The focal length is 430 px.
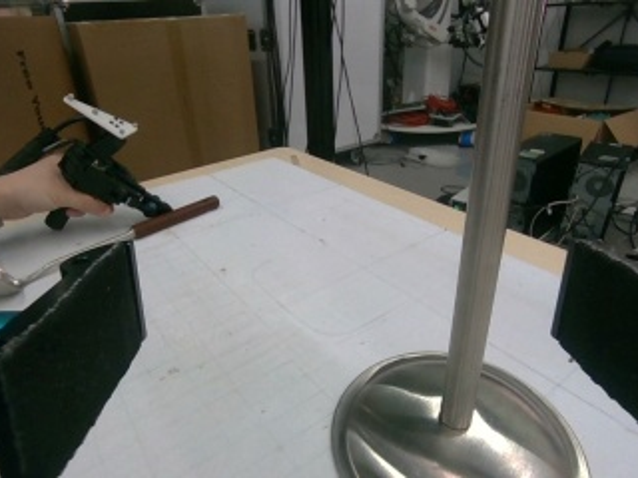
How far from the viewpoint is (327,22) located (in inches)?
56.79

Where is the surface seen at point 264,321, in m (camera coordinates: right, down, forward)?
(-0.048, 0.072, 0.378)

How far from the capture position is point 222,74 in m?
2.065

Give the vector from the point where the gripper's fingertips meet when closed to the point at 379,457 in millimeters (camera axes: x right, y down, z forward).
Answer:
(31, 121, 141)

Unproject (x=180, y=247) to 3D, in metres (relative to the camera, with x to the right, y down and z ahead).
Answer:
(-0.164, 0.011, 0.505)

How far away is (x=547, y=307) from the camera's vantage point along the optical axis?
1.243ft

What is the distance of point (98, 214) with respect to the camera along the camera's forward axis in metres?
0.522

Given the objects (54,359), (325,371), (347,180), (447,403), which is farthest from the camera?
(347,180)

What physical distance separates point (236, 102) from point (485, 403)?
2103 millimetres

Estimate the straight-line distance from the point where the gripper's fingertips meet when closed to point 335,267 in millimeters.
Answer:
340

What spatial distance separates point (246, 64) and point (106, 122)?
1.812 metres

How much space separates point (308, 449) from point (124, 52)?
190.1cm

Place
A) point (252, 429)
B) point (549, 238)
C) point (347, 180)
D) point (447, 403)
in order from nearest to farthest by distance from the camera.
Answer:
point (447, 403) < point (252, 429) < point (347, 180) < point (549, 238)

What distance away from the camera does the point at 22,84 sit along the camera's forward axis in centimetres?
147.3

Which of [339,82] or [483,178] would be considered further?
[339,82]

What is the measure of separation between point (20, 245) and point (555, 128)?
2.706 metres

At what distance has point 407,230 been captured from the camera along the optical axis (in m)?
0.520

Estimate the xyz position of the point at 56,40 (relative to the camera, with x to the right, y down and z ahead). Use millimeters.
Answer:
(-1008, -763, 1610)

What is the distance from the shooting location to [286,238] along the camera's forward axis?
0.516m

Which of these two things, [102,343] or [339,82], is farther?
[339,82]

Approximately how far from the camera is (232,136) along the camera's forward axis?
220.1 centimetres

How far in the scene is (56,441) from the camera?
6.0 cm

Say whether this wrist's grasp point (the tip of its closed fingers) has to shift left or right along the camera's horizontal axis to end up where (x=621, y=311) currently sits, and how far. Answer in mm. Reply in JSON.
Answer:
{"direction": "right", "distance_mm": 48}

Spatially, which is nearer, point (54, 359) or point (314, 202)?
point (54, 359)

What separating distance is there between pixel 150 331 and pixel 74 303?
1.087ft

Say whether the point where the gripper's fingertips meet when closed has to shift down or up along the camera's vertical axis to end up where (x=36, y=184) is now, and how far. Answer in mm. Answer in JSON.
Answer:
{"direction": "up", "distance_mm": 69}

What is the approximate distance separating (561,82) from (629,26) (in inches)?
19.71
